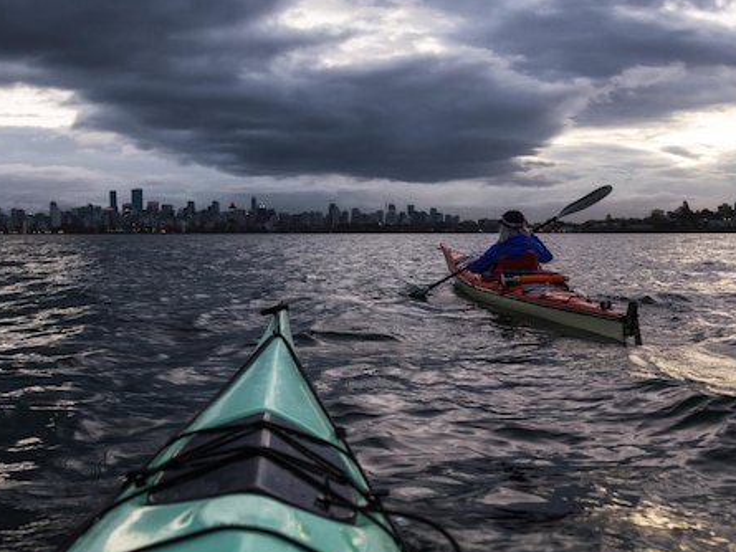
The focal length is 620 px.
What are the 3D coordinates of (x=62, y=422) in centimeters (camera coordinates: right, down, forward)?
(-354, 169, 698)

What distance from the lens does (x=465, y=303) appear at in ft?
61.5

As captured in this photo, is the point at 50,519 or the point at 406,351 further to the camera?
the point at 406,351

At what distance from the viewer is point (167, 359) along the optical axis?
1060 cm

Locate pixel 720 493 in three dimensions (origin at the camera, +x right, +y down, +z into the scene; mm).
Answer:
(3057, 1895, 5496)

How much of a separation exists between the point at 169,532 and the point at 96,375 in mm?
7334

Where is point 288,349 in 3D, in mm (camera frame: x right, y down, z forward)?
(-760, 704, 5863)

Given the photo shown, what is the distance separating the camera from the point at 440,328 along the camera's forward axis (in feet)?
47.4

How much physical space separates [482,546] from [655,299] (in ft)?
58.5

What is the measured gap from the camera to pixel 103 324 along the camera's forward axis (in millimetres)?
13866

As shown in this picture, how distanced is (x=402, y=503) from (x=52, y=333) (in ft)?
33.9

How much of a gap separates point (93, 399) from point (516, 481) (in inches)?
216

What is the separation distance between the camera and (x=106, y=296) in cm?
1972

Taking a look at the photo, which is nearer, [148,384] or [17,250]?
[148,384]

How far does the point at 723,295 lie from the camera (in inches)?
873

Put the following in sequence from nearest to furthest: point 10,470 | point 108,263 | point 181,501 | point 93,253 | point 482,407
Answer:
point 181,501 < point 10,470 < point 482,407 < point 108,263 < point 93,253

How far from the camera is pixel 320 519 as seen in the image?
2933mm

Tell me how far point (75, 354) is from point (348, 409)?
5575 millimetres

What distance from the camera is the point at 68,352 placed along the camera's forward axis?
10.8 metres

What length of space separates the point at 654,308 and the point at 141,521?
59.0 ft

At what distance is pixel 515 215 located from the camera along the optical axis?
16.1 m

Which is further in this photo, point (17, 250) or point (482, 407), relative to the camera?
point (17, 250)

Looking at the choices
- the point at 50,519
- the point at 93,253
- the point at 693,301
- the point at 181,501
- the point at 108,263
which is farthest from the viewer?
the point at 93,253
